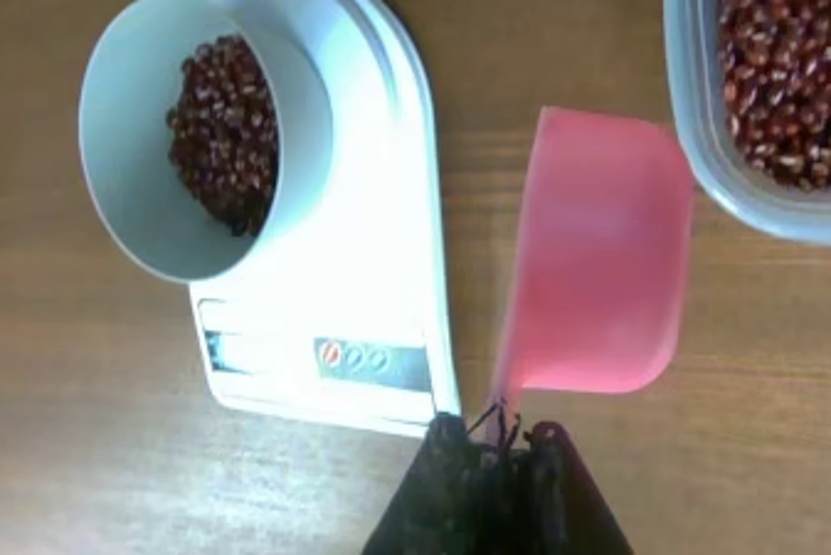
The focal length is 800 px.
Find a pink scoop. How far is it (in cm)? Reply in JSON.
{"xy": [610, 183], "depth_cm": 11.5}
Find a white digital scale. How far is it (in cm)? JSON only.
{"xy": [319, 319], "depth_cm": 38.7}
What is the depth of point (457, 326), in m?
0.377
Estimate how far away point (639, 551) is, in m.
0.345
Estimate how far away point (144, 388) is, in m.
0.484
